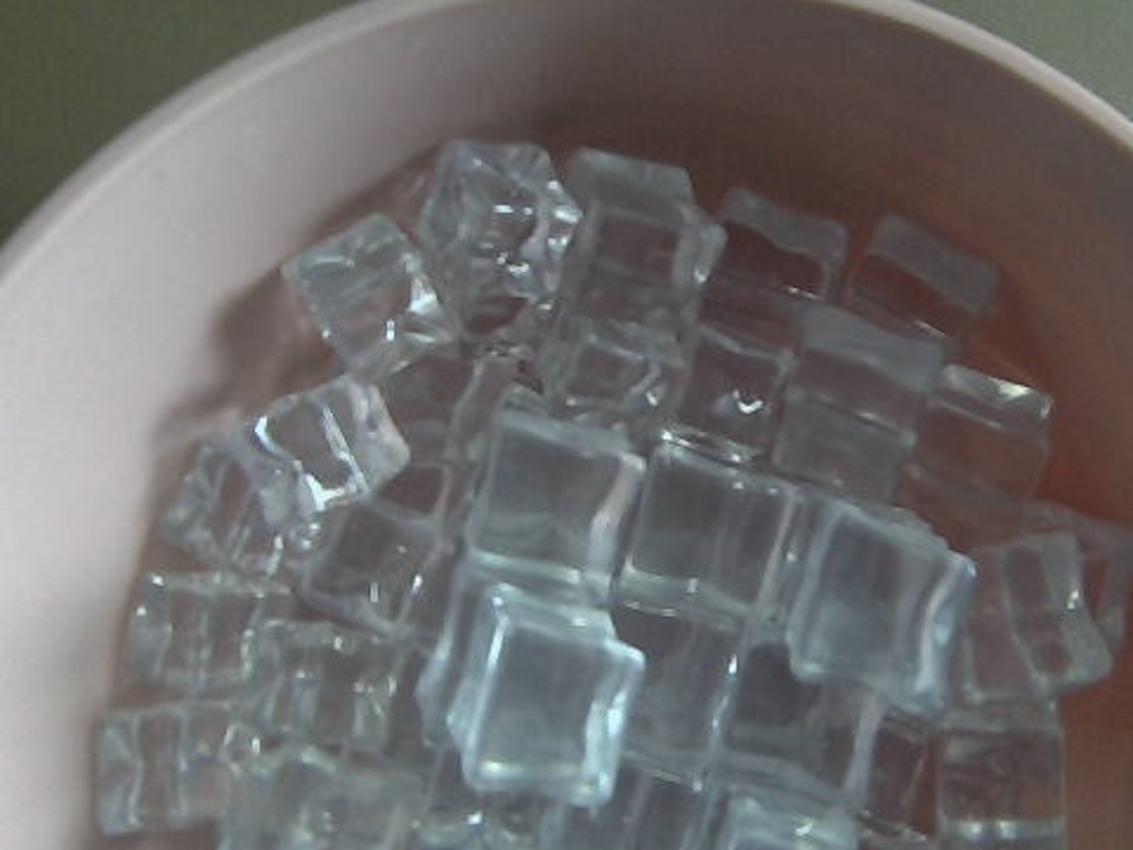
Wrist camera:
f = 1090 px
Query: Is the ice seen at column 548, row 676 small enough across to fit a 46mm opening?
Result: Yes.
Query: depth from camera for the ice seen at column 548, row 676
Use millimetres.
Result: 164mm.
